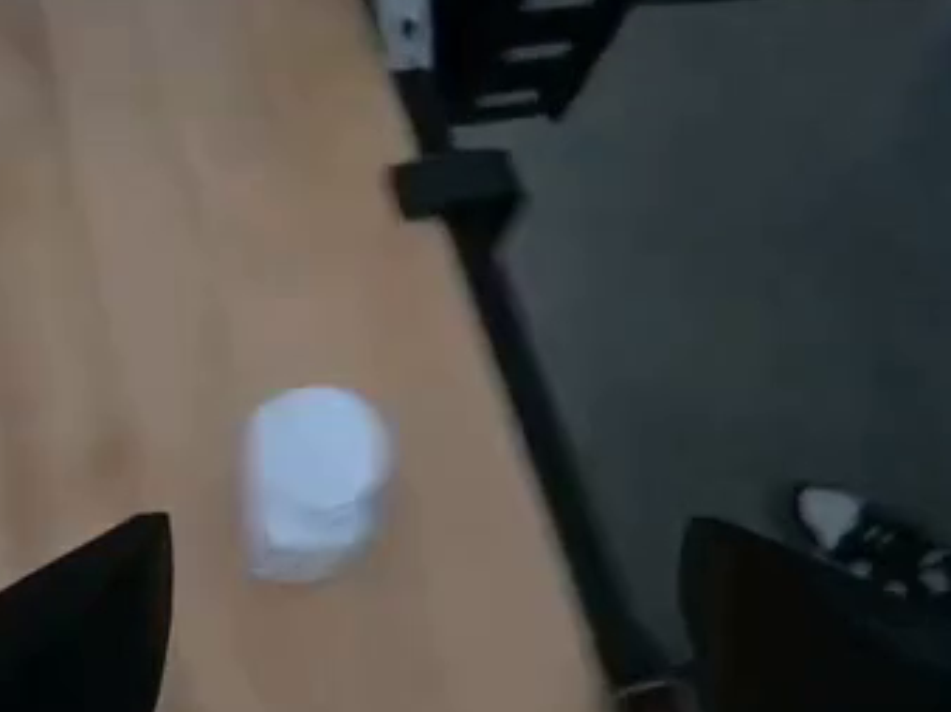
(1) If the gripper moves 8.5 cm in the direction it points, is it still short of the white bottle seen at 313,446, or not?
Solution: Yes
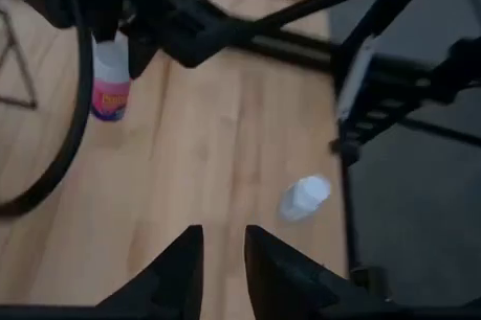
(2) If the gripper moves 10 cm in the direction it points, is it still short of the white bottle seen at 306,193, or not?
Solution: Yes
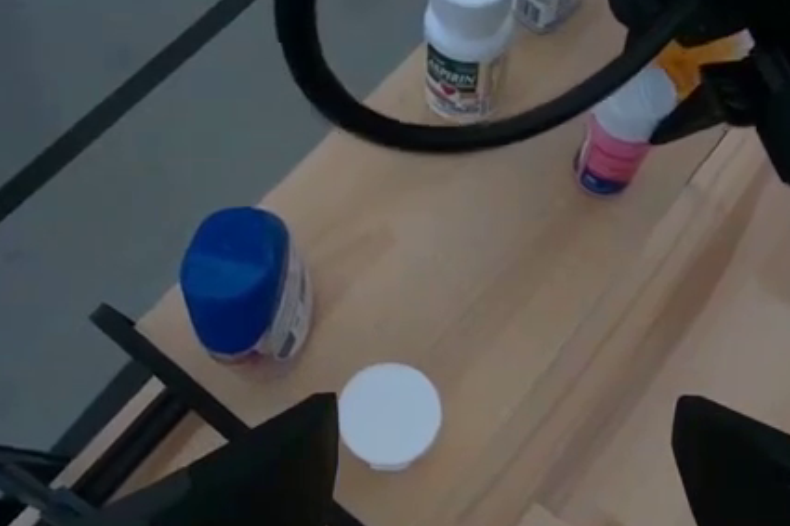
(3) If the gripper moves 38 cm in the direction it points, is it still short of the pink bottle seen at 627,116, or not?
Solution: No
